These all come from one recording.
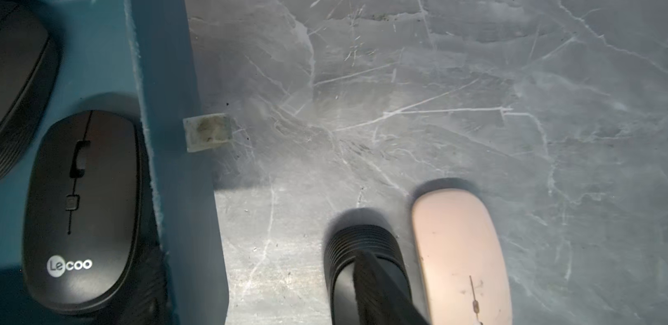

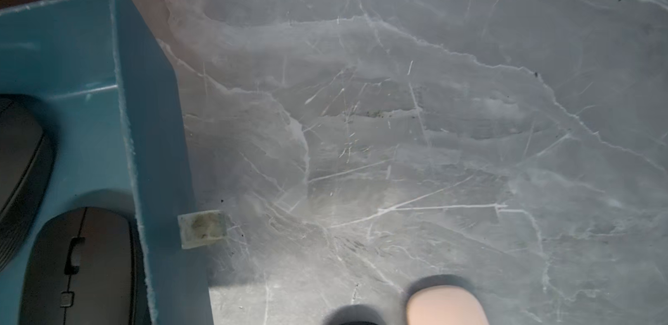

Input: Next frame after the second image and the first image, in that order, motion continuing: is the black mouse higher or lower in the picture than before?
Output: Higher.
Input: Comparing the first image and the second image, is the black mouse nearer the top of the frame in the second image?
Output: No.
